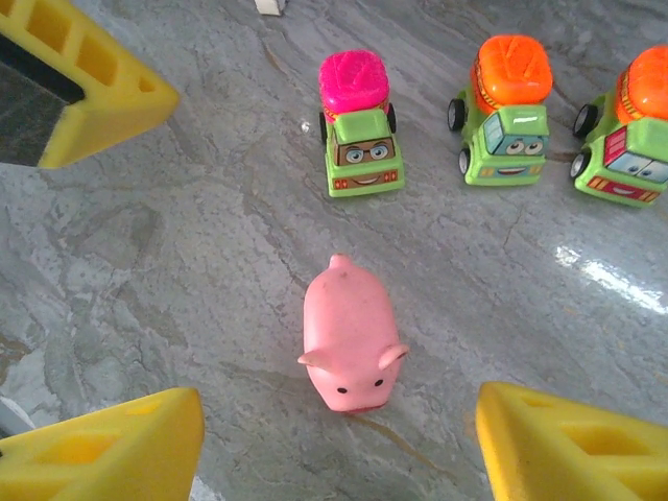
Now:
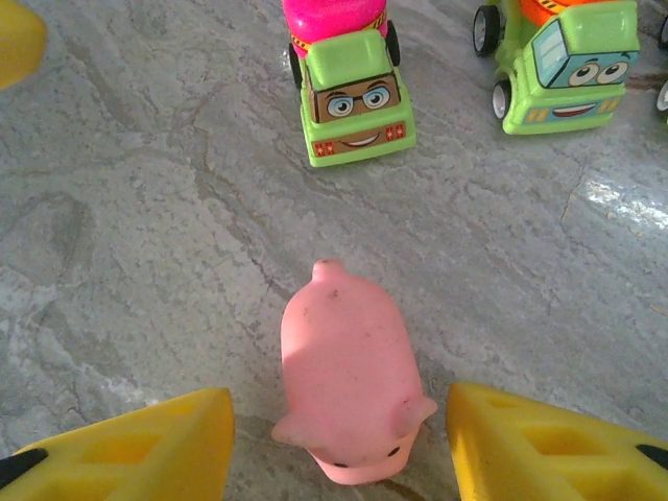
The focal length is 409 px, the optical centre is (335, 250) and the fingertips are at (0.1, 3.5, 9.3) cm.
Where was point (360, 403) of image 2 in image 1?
[358, 345]
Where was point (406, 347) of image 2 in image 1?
[391, 315]
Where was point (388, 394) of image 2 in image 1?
[377, 341]
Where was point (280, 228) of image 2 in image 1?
[303, 238]
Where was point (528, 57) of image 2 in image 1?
[481, 134]
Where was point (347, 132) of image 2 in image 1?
[357, 173]
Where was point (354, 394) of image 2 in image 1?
[354, 339]
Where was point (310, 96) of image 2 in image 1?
[334, 147]
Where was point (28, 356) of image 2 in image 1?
[105, 320]
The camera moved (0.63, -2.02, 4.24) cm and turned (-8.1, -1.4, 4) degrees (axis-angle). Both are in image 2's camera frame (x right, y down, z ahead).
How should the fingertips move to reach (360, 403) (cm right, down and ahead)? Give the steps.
Match in image 1: (358, 345)
Lens distortion: small
Corrected for the turn = (358, 345) rotated by (8.1, 1.4, -4) degrees = (372, 284)
Shift in y = 284 - 403 = -119 px
Pixels from centre = 284 - 250 = 34 px
Depth = (focal length · move down - pixels from centre · move ahead) / shift = (409 · (-2.02) - 34 · 4.24) / (-119) = (-826.18 - 144.16) / (-119) = -970.34 / (-119) = 8.2 cm
Right of the camera = (x - centre x) · depth / focal length = (360 - 335) · 8.2 / 409 = 0.5 cm
Down from the camera = (y - centre y) · depth / focal length = (403 - 250) · 8.2 / 409 = 3.1 cm
From the fingertips = (right, down, depth) - fingertips = (0.5, 3.1, 8.2) - (0.1, 3.5, 9.3) = (0.4, -0.4, -1.1) cm
Between the fingers? yes
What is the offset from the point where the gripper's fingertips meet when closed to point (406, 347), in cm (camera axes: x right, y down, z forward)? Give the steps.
Match in image 1: (391, 315)
Lens distortion: small
Corrected for the turn = (391, 315) rotated by (8.1, 1.4, -4) degrees = (403, 252)
Shift in y = 252 - 347 = -95 px
Pixels from centre = 252 - 250 = 2 px
Depth = (focal length · move down - pixels from centre · move ahead) / shift = (409 · (-2.02) - 2 · 4.24) / (-95) = (-826.18 - 8.48) / (-95) = -834.66 / (-95) = 8.8 cm
Right of the camera = (x - centre x) · depth / focal length = (406 - 335) · 8.8 / 409 = 1.5 cm
Down from the camera = (y - centre y) · depth / focal length = (347 - 250) · 8.8 / 409 = 2.1 cm
From the fingertips = (right, down, depth) - fingertips = (1.5, 2.1, 8.8) - (0.1, 3.5, 9.3) = (1.4, -1.4, -0.5) cm
Between the fingers? maybe
